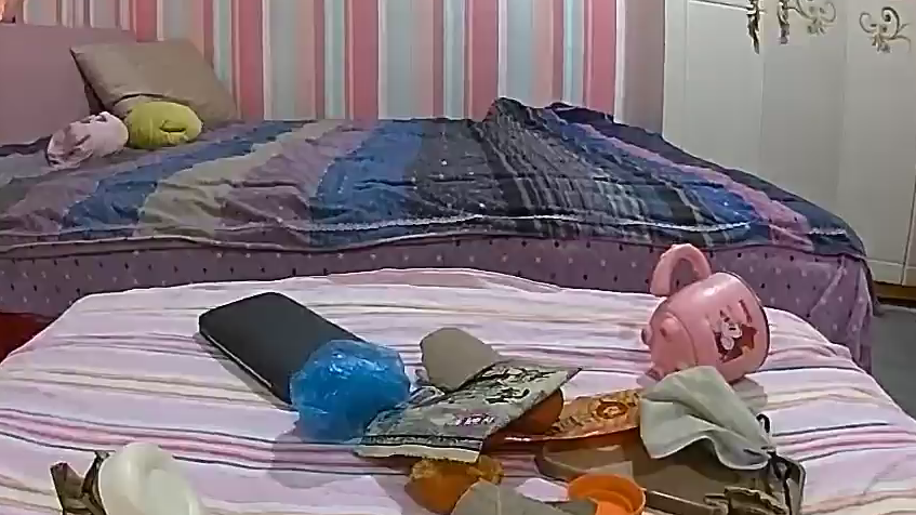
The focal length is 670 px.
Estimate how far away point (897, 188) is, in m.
2.04
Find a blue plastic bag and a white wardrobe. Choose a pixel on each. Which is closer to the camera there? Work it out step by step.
Blue plastic bag: at (347, 387), depth ≈ 36.8 cm
White wardrobe: at (788, 12), depth ≈ 188.9 cm
Compare the depths: 36.8 < 188.9
Closer to the camera: blue plastic bag
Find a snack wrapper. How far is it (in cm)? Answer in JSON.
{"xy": [469, 409], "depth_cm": 35.0}
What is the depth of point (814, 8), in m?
1.86
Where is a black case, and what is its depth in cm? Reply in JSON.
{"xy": [269, 337], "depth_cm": 48.4}
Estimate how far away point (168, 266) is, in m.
1.07
